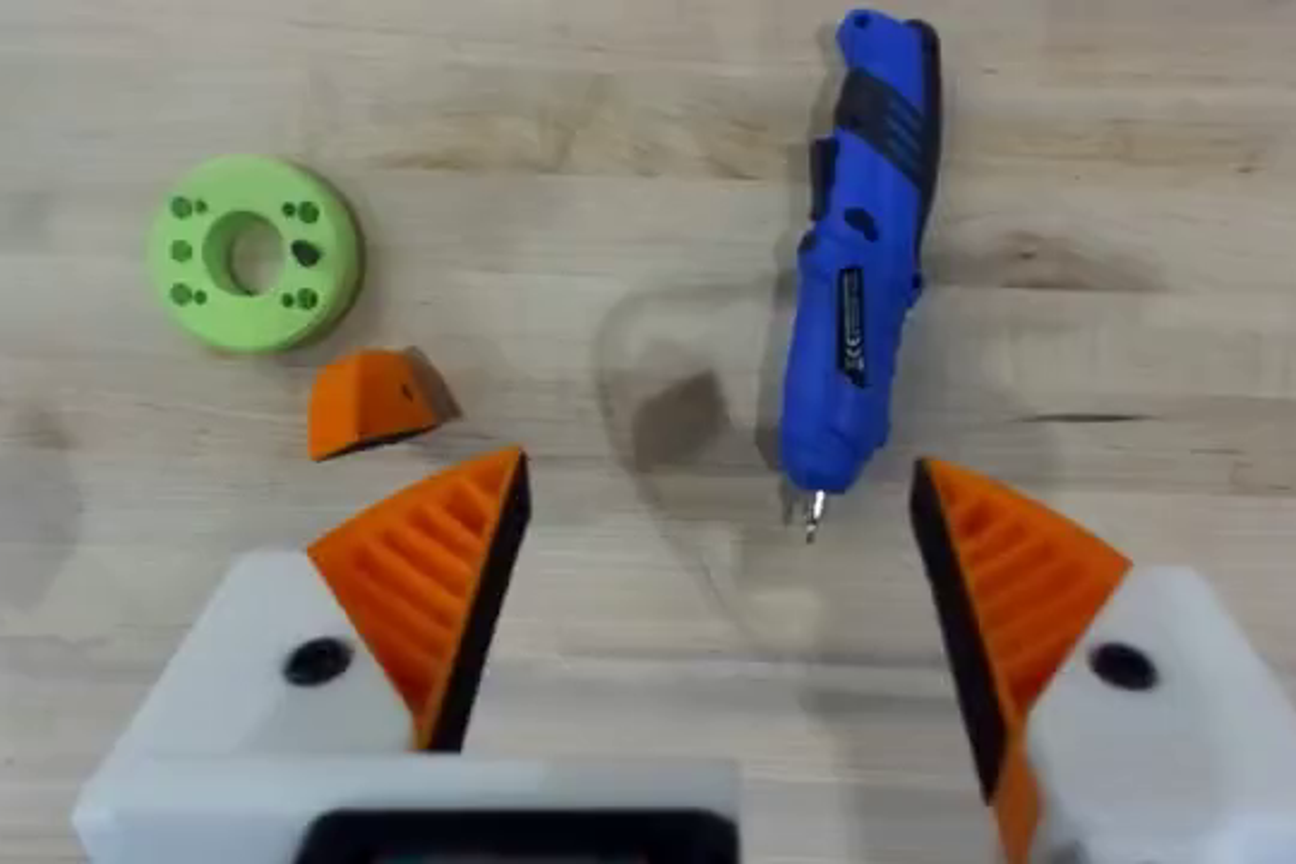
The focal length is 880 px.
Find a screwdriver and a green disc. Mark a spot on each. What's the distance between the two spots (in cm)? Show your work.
Screwdriver: pixel (874, 157), depth: about 36.5 cm
Green disc: pixel (246, 190), depth: about 39.0 cm
Difference in the image plane: about 27.4 cm
Depth difference = 39.0 - 36.5 = 2.5 cm
Distance = sqrt(difference in the image plane^2 + depth difference^2) = sqrt(27.4^2 + 2.5^2) = 27.5 cm
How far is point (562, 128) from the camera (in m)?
0.405
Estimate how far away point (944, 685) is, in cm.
41.8
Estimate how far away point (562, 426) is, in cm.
41.5
